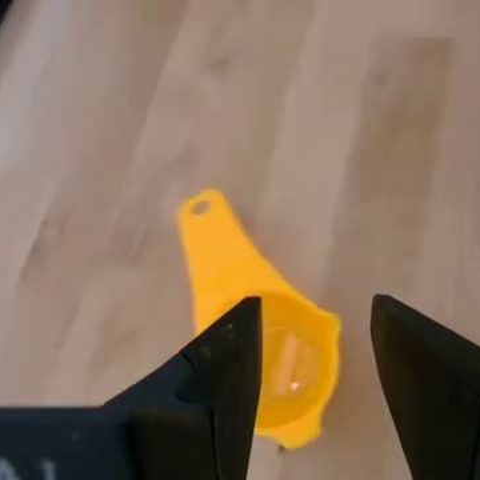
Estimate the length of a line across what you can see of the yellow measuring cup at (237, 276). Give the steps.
Physical span ≈ 13.2 cm
Opposite edges: (191, 197), (320, 415)
Apparent span = √((320 − 191)² + (415 − 197)²) = 253 px
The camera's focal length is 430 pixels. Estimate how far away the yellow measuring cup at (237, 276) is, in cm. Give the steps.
Depth = focal length × physical span / apparent span = 430 × 13.2 / 253 = 22.4 cm
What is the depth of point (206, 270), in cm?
21.4
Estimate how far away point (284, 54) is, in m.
0.284
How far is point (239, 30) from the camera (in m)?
0.297
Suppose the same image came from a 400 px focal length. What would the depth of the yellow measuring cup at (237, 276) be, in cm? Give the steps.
Depth = focal length × physical span / apparent span = 400 × 13.2 / 253 = 20.9 cm
